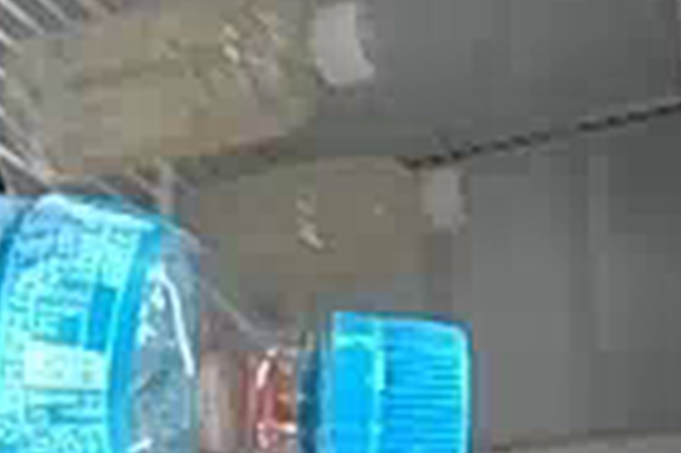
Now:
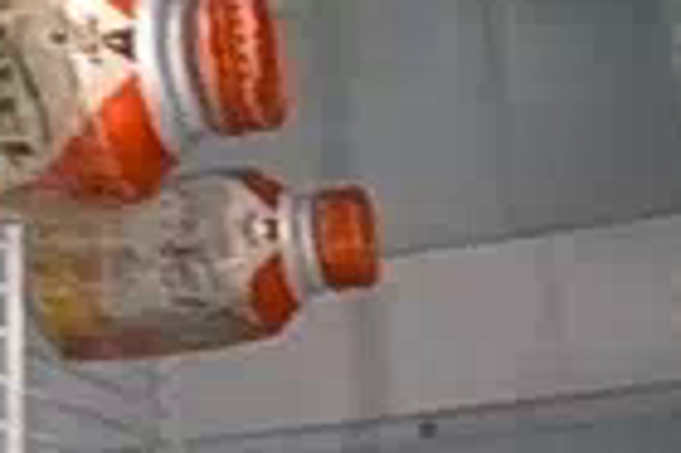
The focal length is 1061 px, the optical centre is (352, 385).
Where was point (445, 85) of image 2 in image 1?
[536, 299]
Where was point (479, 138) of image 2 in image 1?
[564, 349]
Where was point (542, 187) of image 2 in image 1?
[619, 395]
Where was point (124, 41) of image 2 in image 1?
hidden
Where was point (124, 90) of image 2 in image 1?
hidden
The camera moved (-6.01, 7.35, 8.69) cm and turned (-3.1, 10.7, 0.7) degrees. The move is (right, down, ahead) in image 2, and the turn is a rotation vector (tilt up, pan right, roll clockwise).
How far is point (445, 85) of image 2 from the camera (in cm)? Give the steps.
In image 1: (536, 299)
Lens distortion: small
Corrected for the turn = (536, 299) rotated by (3.1, -10.7, -0.7) degrees = (335, 241)
Shift in y = 241 − 85 = 156 px
Pixels from centre = 241 − 385 = -144 px
Depth = (focal length × move down − pixels from centre × move ahead) / shift = (1061 × 7.35 − (-144) × 8.69) / 156 = (7798.35 − (-1251.36)) / 156 = 9049.71 / 156 = 58.0 cm
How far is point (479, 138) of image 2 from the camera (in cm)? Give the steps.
In image 1: (564, 349)
Lens distortion: small
Corrected for the turn = (564, 349) rotated by (3.1, -10.7, -0.7) degrees = (363, 291)
Shift in y = 291 − 138 = 153 px
Pixels from centre = 291 − 385 = -94 px
Depth = (focal length × move down − pixels from centre × move ahead) / shift = (1061 × 7.35 − (-94) × 8.69) / 153 = (7798.35 − (-816.86)) / 153 = 8615.21 / 153 = 56.3 cm
